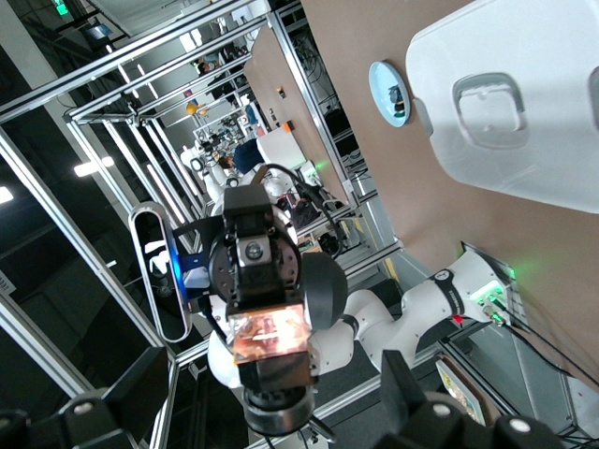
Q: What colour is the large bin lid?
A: The large lid is white.
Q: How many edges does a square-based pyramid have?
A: Eight edges
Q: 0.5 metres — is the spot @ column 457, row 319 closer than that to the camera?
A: No
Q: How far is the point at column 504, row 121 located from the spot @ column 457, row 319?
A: About 0.715 metres
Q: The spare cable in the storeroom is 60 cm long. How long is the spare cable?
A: The spare cable is 60 cm long.
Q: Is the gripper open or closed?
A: It's open.
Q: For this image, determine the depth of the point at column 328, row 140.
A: About 2.192 metres
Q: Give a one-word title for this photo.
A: Robotics
